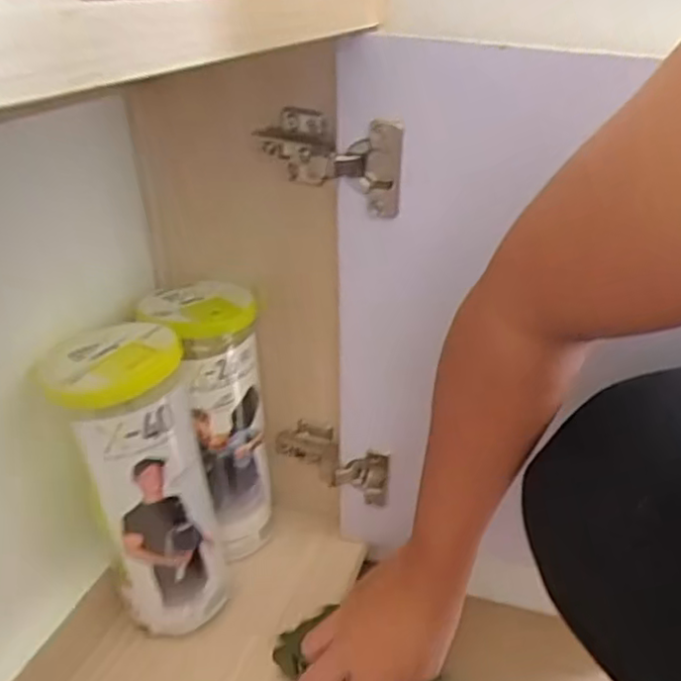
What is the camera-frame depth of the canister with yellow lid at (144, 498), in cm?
46.1
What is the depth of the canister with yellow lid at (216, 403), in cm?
52.7
